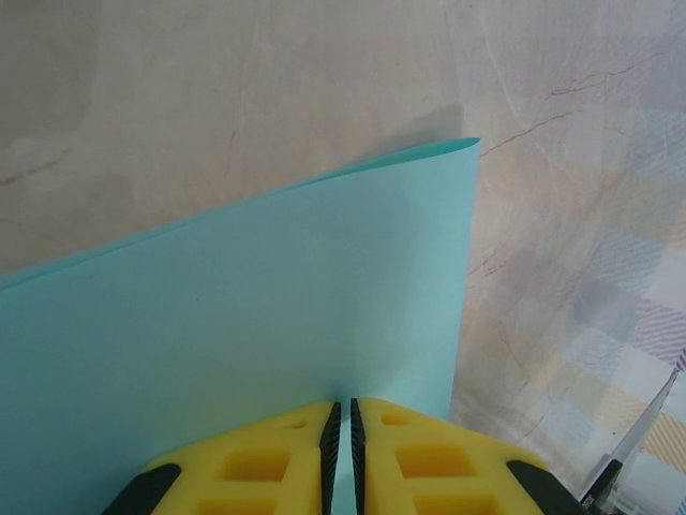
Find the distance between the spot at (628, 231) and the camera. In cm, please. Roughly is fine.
approx. 19 cm

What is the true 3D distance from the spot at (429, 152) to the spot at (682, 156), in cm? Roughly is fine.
approx. 19 cm

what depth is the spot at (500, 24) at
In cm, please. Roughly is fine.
approx. 8 cm

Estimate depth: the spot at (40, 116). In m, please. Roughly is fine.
approx. 0.04 m

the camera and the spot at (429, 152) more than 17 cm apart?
no

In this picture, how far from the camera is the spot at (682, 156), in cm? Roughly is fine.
approx. 20 cm

